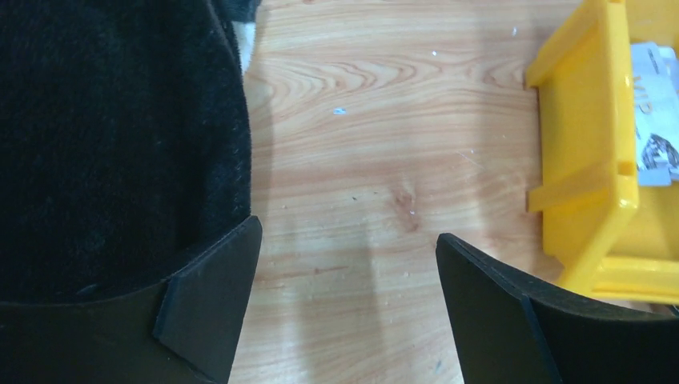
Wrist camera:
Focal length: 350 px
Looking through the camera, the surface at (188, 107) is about 15.7 centimeters away.
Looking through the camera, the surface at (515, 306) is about 7.9 centimeters away.
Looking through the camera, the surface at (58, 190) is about 9.1 centimeters away.
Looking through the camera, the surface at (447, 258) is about 13.1 centimeters away.
